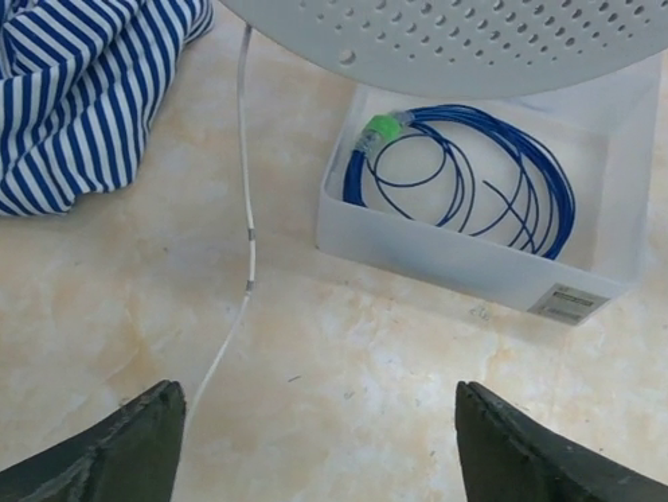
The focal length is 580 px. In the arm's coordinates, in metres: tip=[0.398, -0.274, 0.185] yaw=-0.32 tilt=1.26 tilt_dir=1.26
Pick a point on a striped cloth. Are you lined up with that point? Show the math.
Striped cloth: at (26, 81)
Going straight down, the gripper lands at: (331, 483)
Gap right in the picture ≈ -0.171 m
Gap up in the picture ≈ 0.213 m
Picture right, in the arm's axes = (cos(yaw), sin(yaw)) = (cos(-0.32), sin(-0.32)) = (0.949, -0.315)
Picture up, in the arm's axes = (-sin(yaw), cos(yaw)) = (0.315, 0.949)
Move = gap right * picture right + gap up * picture up = -0.171 * (0.949, -0.315) + 0.213 * (0.315, 0.949) = (-0.095, 0.256) m
Target = tip + move = (0.398, -0.274) + (-0.095, 0.256) = (0.303, -0.018) m
Distance to move = sqrt((-0.095)^2 + 0.256^2) = 0.273 m
Lined up (within 0.02 m)? 0.273 >= 0.02, so no
